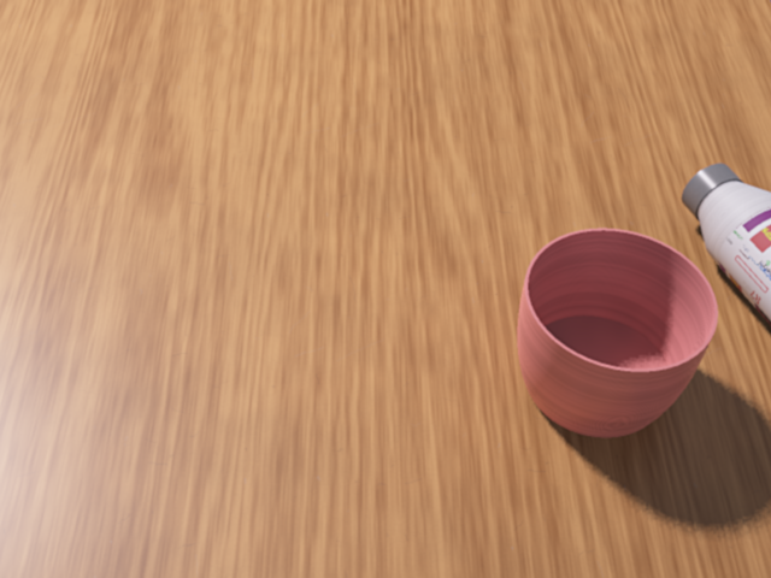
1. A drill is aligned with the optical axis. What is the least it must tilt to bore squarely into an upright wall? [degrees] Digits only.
47
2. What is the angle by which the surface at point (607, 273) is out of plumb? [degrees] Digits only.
5
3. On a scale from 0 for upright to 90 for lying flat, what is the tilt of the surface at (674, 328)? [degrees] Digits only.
9
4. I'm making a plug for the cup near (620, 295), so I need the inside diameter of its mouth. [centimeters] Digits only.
8
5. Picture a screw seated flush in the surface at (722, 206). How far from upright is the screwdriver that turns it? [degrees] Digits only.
50
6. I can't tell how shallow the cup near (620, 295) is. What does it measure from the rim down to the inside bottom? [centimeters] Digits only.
5
